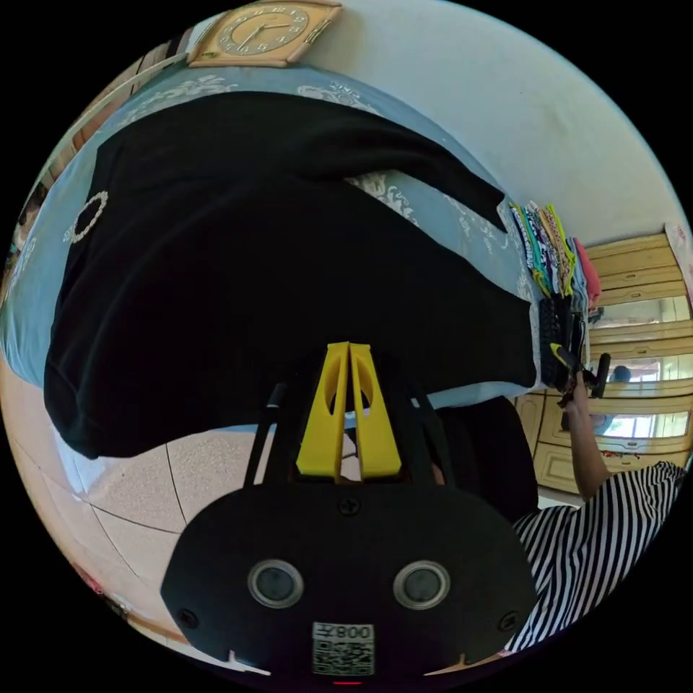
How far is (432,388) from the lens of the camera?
0.33 metres

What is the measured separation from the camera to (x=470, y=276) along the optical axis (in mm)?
392

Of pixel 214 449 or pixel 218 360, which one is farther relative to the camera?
pixel 214 449

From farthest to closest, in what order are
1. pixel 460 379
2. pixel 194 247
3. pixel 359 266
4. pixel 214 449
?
pixel 214 449, pixel 460 379, pixel 359 266, pixel 194 247

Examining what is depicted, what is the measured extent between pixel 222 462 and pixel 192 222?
0.91 metres

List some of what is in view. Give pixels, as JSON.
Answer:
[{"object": "clock", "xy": [262, 32]}]

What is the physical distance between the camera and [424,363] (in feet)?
1.04

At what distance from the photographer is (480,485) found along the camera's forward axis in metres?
0.33

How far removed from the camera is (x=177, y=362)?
172 millimetres

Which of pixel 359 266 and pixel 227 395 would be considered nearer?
pixel 227 395

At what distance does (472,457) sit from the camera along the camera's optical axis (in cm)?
33.0

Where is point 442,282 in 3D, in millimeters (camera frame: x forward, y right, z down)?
(344, 173, -129)

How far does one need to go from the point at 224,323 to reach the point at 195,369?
60 mm

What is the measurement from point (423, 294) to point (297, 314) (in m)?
0.21

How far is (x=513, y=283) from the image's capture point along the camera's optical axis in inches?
22.19

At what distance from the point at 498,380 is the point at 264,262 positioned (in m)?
0.56

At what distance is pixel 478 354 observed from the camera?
38.9cm

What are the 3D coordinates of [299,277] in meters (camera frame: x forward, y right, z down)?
(0.234, -0.062, -0.090)
